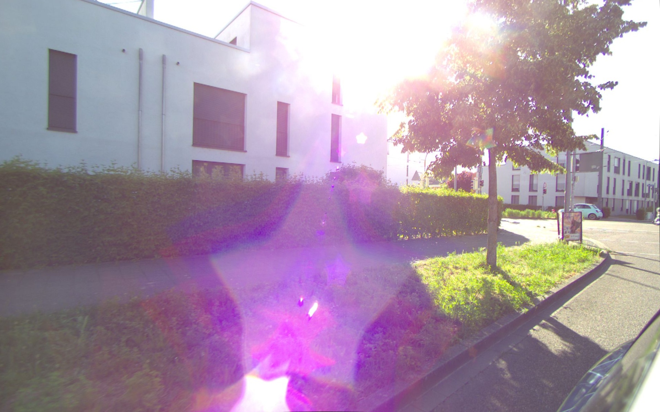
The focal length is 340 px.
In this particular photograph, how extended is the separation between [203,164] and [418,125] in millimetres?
9988

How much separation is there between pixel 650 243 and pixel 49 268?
17179 mm

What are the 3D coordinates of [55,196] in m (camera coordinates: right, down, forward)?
(-4.47, -0.08, 5.64)

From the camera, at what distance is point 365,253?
8062 millimetres

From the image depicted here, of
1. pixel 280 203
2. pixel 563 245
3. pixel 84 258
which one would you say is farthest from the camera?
pixel 563 245

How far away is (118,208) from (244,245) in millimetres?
2575

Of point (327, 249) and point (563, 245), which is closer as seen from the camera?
point (327, 249)

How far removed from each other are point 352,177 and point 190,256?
22.2 feet

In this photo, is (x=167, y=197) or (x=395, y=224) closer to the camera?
(x=167, y=197)

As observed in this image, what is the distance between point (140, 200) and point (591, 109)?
8.00 meters

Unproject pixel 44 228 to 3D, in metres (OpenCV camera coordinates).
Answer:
(-4.57, 0.42, 5.55)

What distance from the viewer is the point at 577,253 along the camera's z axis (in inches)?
327

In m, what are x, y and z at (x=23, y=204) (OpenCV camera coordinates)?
(-4.72, 0.03, 5.32)

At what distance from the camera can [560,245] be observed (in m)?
9.75

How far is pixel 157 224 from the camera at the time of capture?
6588 mm

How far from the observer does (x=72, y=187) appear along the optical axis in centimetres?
575

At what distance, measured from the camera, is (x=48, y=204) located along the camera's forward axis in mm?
5542

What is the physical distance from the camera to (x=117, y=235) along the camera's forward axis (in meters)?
6.24

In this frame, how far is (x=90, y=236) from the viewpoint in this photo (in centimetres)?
597

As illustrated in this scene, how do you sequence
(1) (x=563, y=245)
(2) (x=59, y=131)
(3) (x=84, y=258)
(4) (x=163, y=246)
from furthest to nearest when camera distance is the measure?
(2) (x=59, y=131), (1) (x=563, y=245), (4) (x=163, y=246), (3) (x=84, y=258)

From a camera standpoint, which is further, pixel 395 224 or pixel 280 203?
pixel 395 224

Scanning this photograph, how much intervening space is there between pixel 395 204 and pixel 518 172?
45.0 meters

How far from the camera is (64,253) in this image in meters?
5.78
